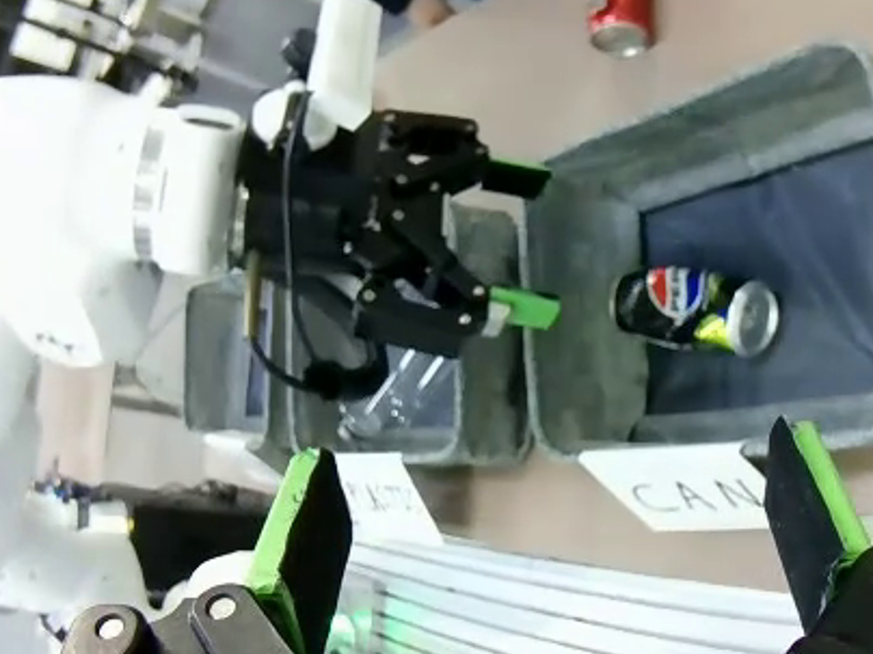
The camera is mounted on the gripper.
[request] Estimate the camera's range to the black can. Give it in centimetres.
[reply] 52.5
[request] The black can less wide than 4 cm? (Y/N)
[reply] N.
